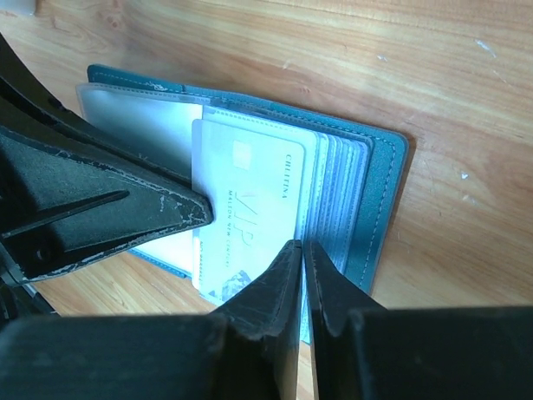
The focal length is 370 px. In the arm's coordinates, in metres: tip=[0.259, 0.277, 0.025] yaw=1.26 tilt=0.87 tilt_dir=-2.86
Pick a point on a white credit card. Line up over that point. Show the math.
White credit card: at (246, 162)
Spot straight below the gripper: (316, 241)
Offset right in the picture ≈ -0.020 m
Offset up in the picture ≈ 0.034 m
Picture right, in the arm's axes = (cos(yaw), sin(yaw)) = (cos(1.26), sin(1.26)) = (0.306, 0.952)
Picture up, in the arm's axes = (-sin(yaw), cos(yaw)) = (-0.952, 0.306)
Move = offset right * picture right + offset up * picture up = -0.020 * (0.306, 0.952) + 0.034 * (-0.952, 0.306) = (-0.038, -0.009) m
New position = tip + move = (0.259, 0.277) + (-0.038, -0.009) = (0.221, 0.268) m
Distance to move = sqrt((-0.038)^2 + (-0.009)^2) = 0.039 m
Lined up before the move (within 0.02 m)? 0.039 >= 0.02, so no
